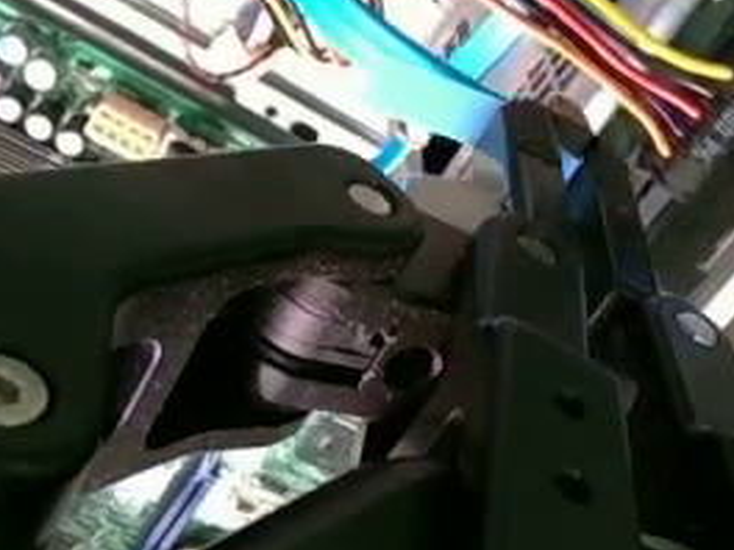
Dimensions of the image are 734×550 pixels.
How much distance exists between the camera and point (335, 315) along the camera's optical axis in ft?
0.361

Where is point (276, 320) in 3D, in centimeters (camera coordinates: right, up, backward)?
(-0.9, -0.4, -10.9)

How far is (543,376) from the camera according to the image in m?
0.095

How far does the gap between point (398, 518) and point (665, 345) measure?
0.049 metres

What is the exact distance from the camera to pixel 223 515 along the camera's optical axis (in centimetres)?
39.8

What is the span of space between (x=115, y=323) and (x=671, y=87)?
4.20 inches

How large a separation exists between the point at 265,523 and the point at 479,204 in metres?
0.070

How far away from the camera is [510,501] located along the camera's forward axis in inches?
3.12

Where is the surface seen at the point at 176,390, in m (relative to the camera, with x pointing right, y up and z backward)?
(-0.018, -0.011, -0.106)

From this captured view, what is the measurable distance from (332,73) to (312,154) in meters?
0.208

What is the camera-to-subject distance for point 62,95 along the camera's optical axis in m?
0.315

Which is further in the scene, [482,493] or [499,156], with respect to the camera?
[499,156]

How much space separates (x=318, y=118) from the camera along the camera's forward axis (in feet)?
1.076

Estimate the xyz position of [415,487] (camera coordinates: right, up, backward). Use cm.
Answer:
(0.4, -1.7, -8.8)

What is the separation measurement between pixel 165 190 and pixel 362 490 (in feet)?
0.109

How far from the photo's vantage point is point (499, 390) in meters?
0.091

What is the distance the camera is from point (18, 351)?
7.6cm

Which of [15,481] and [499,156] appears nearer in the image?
[15,481]

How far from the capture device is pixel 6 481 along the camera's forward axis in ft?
0.225
